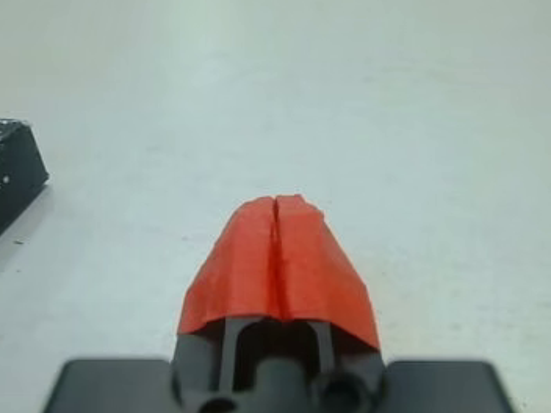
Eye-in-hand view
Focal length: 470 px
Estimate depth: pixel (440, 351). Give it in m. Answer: Approx. 0.121 m
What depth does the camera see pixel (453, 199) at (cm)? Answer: Approx. 17.2 cm
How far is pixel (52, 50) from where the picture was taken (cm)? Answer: Approx. 28.8 cm
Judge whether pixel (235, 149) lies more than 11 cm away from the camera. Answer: Yes
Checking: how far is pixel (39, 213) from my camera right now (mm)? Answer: Approx. 172 mm
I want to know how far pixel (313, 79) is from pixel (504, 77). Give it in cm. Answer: Approx. 9.8 cm
